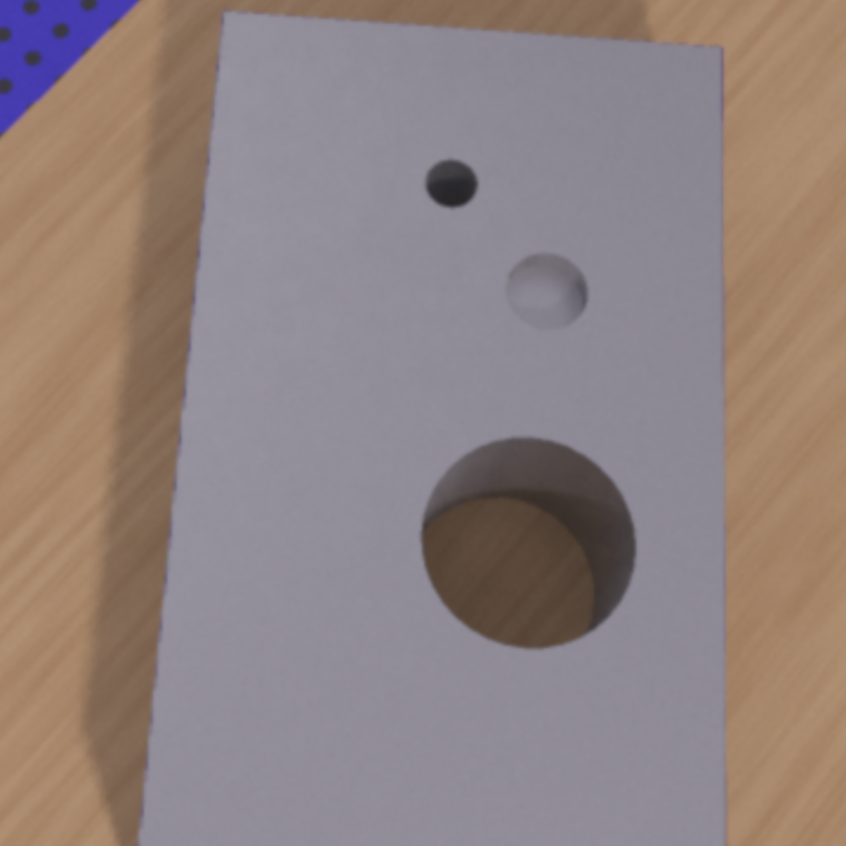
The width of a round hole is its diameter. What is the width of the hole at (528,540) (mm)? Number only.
47
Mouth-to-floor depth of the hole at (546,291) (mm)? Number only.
8
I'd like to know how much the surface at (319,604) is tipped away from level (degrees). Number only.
0
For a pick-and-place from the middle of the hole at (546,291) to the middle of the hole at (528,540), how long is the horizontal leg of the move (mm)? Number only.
58
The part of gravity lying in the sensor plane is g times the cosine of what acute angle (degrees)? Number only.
73
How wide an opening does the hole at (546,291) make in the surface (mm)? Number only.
19
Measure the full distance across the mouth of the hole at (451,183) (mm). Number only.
12
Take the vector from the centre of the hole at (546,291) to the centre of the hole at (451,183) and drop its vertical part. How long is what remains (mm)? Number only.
34
